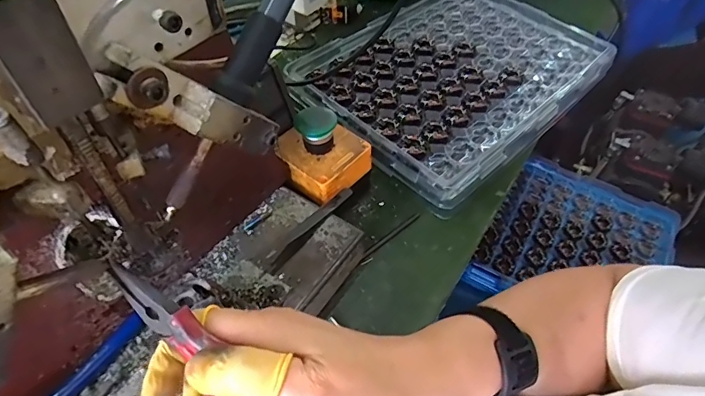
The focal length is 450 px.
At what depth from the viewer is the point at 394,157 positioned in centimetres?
47.8

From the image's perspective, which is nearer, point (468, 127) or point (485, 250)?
point (468, 127)

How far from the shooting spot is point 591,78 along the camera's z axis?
1.832 feet

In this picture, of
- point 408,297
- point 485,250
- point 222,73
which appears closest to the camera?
point 222,73

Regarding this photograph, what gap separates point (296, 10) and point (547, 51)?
1.162ft

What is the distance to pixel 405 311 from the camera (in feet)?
1.319

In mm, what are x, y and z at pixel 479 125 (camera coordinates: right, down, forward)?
(149, -85, 516)

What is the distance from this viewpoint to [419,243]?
44.7 centimetres

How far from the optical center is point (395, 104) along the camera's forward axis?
1.732 feet

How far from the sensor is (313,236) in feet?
1.297

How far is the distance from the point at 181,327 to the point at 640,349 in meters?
0.258

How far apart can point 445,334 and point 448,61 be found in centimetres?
42.6

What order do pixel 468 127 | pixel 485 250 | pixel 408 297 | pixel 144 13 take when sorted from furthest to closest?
pixel 485 250, pixel 468 127, pixel 408 297, pixel 144 13

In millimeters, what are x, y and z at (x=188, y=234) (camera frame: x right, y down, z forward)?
(-126, 28, 361)

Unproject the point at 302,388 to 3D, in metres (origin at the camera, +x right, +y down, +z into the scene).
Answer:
(-0.020, 0.080, 0.192)

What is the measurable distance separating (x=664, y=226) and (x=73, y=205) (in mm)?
811

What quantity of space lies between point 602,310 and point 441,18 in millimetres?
493

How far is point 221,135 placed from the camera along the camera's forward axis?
21.8 centimetres

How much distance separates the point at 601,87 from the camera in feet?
3.018

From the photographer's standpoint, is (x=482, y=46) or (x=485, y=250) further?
(x=485, y=250)

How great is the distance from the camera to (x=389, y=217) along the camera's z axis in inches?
18.45

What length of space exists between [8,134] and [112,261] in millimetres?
81
